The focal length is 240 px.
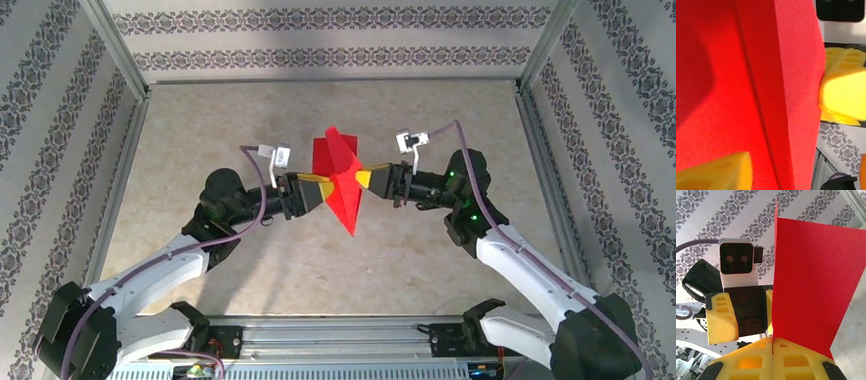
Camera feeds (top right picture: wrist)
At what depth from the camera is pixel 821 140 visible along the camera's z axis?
76.6cm

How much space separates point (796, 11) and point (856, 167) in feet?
2.46

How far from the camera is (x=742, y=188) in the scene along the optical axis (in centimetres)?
8.8

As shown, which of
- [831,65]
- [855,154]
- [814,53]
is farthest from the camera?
[855,154]

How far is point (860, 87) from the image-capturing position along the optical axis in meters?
0.13

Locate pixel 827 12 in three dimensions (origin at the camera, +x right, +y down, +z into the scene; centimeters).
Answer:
(4.7, -6.9, 19.3)

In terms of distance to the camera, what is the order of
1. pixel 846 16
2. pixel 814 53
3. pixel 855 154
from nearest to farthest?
pixel 814 53
pixel 846 16
pixel 855 154

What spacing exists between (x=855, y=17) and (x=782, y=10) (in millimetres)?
115

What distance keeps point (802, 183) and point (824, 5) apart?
5.43 inches

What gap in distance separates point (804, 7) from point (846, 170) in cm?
75.6

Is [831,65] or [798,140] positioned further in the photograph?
[831,65]

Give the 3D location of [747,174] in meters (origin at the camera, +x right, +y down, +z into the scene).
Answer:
(-0.008, 0.029, 0.093)

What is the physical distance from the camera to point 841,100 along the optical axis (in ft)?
0.43

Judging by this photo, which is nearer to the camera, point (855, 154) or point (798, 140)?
point (798, 140)

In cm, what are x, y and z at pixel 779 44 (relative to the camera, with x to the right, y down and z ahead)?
(0.4, -2.0, 9.6)

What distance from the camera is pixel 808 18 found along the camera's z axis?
0.353 ft

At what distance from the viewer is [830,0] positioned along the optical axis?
0.614 feet

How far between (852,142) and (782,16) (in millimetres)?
709

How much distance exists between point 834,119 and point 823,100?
2.3 centimetres

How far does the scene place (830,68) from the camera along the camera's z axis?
141 mm

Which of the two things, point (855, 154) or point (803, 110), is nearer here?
point (803, 110)

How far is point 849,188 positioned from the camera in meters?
0.43

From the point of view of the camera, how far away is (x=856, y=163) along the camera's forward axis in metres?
0.75
